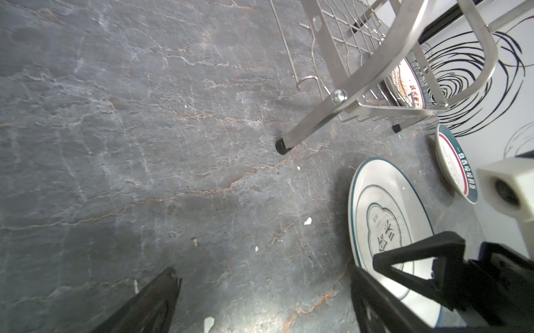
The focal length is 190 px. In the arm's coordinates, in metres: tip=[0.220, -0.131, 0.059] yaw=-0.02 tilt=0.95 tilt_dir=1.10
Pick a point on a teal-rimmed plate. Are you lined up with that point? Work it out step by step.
Teal-rimmed plate: pixel (384, 202)
Going straight down, the gripper lands at: (224, 267)
Offset right in the picture: about 0.237 m
Offset up in the picture: about 0.068 m
Picture right, in the arm's axes = (cos(yaw), sin(yaw)) = (cos(-0.02), sin(-0.02)) = (1.000, -0.020)
Picture up, in the arm's axes = (-sin(yaw), cos(yaw)) = (0.020, 1.000)
Move = offset right * picture right + offset up * picture up = 0.237 * (1.000, -0.020) + 0.068 * (0.020, 1.000) = (0.238, 0.063) m
New position = tip + move = (0.220, -0.131) + (0.238, 0.063) = (0.458, -0.068) m
Length of the move = sqrt(0.238^2 + 0.063^2) = 0.246 m
Lined up (within 0.02 m)? 0.246 >= 0.02, so no
